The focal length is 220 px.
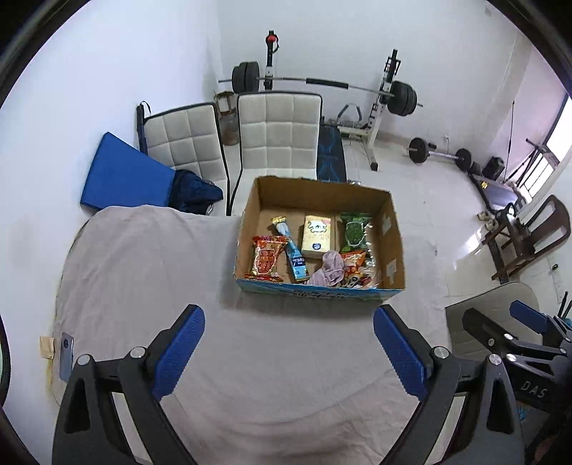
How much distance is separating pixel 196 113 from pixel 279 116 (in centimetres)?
37.9

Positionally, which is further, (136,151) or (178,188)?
(178,188)

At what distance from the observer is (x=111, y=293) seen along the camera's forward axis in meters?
0.432

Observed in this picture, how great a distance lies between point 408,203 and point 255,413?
5.840 feet

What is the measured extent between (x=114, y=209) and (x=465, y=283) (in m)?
2.082

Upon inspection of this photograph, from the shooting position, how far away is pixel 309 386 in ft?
1.229

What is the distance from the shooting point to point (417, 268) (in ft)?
1.724

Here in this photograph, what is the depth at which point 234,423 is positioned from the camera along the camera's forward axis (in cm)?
32.0

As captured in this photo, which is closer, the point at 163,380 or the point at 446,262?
the point at 163,380

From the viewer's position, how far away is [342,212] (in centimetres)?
54.8

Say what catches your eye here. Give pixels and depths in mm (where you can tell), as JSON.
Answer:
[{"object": "yellow pack", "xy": [318, 233], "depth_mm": 499}, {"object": "phone", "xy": [66, 354]}, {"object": "orange pack", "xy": [354, 261], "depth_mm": 464}, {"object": "red snack pack", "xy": [266, 258], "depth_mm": 482}, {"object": "green pack", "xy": [354, 231], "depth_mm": 502}, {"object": "open cardboard box", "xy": [391, 229], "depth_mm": 471}]

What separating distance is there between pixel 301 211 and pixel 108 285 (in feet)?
1.908

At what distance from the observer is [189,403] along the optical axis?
330mm

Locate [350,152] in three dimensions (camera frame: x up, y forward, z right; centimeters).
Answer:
(86.1, 189.7, 58.7)

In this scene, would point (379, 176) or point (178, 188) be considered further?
point (379, 176)

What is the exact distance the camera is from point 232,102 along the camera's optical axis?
1529 mm

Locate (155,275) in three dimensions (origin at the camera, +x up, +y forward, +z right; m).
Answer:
(-0.081, 0.474, -0.335)

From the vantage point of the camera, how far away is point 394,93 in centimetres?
131.8
